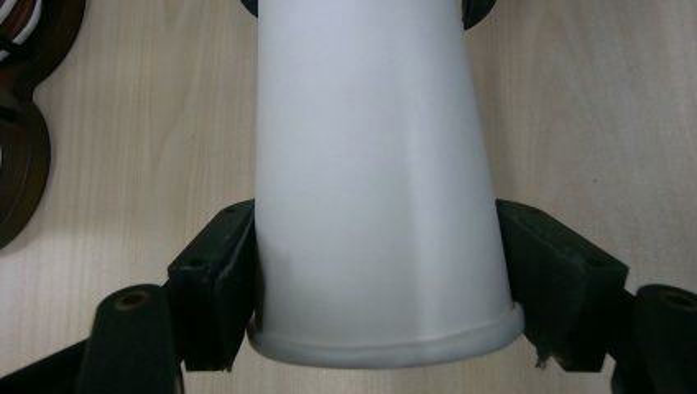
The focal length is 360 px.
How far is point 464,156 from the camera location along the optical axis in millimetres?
74

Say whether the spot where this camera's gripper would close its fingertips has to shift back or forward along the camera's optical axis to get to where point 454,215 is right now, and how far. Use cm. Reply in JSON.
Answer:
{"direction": "back", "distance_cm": 4.4}

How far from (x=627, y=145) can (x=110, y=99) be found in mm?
258

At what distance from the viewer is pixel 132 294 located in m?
0.06

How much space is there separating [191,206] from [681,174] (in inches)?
8.38

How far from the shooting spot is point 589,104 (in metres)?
0.15

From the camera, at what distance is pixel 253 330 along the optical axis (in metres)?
0.08

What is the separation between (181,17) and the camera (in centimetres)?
20.1

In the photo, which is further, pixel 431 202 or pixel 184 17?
pixel 184 17

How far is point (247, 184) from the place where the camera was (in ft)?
0.58

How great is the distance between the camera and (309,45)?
0.244ft

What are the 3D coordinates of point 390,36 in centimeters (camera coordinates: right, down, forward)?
(0.9, -3.3, 7.3)

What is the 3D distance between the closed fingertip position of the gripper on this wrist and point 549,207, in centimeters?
7.8

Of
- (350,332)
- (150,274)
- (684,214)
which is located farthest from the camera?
(150,274)

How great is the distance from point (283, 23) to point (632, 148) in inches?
5.62

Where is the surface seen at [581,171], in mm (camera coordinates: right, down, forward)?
(94, -11, 143)

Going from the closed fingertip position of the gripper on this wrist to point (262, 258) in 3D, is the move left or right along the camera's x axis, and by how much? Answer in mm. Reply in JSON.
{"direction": "left", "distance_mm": 28}

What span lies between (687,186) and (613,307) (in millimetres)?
111

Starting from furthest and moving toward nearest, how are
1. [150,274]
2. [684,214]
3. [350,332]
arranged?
[150,274] > [684,214] > [350,332]

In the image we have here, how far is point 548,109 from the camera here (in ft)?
0.49

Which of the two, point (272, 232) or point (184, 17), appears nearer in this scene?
point (272, 232)

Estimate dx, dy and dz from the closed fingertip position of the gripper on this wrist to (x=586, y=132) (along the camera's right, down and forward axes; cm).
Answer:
(8.8, -3.4, 3.2)

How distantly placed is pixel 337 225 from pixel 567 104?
132 millimetres

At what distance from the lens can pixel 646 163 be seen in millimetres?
139

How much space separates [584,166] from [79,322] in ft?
0.83

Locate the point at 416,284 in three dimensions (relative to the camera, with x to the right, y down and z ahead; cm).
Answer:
(1.3, 1.6, 6.6)

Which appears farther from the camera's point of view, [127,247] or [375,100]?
[127,247]
